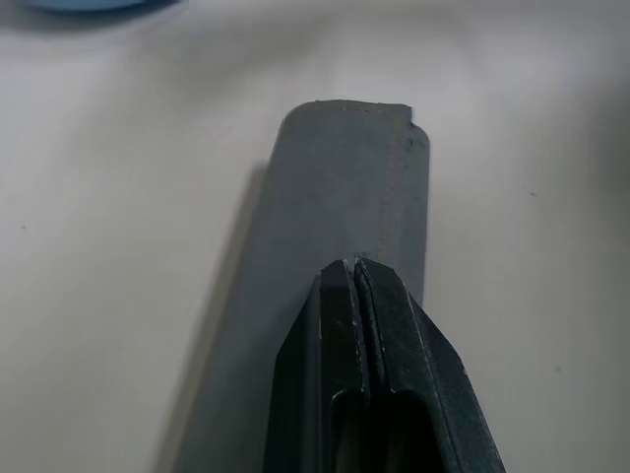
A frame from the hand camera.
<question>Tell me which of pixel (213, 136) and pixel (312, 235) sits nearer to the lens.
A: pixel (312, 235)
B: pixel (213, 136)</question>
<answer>A</answer>
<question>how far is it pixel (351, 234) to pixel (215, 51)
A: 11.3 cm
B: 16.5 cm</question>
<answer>B</answer>
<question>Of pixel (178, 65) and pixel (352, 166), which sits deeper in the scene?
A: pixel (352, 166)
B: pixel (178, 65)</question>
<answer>B</answer>
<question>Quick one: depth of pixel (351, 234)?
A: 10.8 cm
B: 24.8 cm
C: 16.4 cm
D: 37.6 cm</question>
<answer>A</answer>
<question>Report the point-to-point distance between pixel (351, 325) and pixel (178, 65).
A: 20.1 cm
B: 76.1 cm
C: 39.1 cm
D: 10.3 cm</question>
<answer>A</answer>
